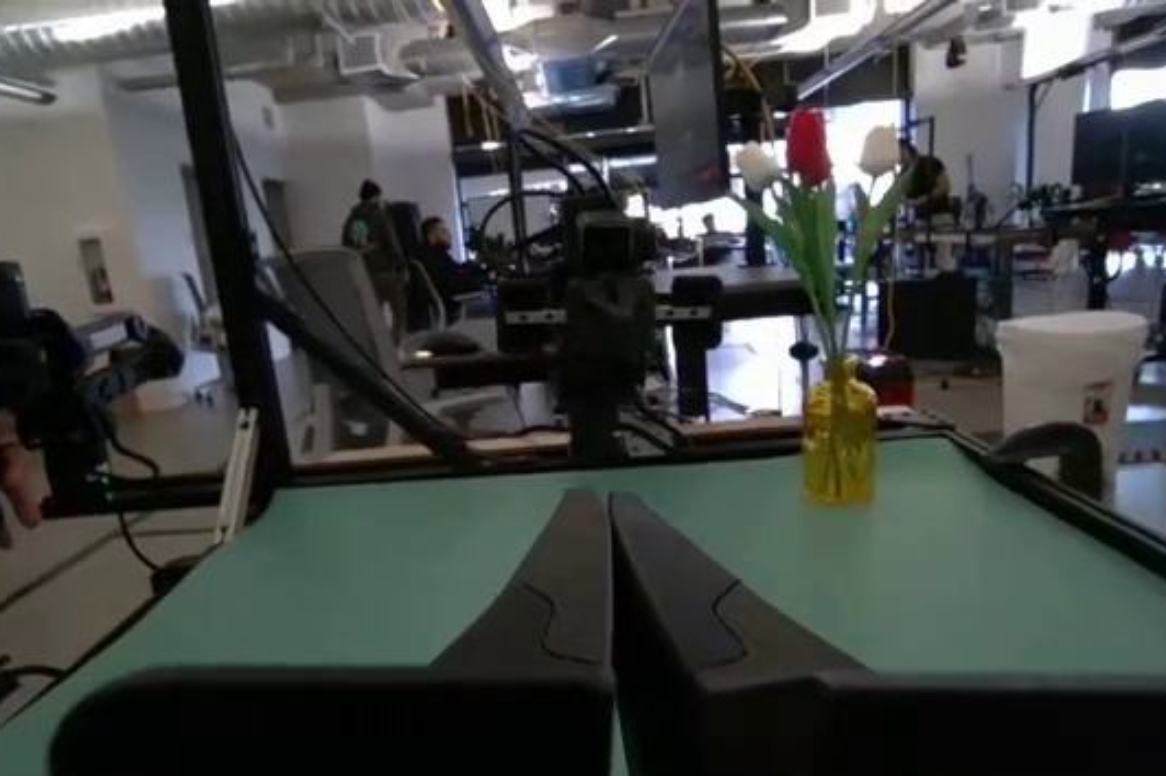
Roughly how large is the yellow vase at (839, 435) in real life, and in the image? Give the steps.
True size ≈ 12.6 cm
Opposite edges: (839, 360), (839, 503)
Size in pixels = 503 − 360 = 143 px
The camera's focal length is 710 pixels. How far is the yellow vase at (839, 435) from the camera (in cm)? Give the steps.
Depth = focal length × true size / size in pixels = 710 × 12.6 / 143 = 62.6 cm
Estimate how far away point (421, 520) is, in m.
0.677
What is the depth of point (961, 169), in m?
5.118
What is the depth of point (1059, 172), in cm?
485.4
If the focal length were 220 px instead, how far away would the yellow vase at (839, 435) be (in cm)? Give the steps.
Depth = focal length × true size / size in pixels = 220 × 12.6 / 143 = 19.4 cm
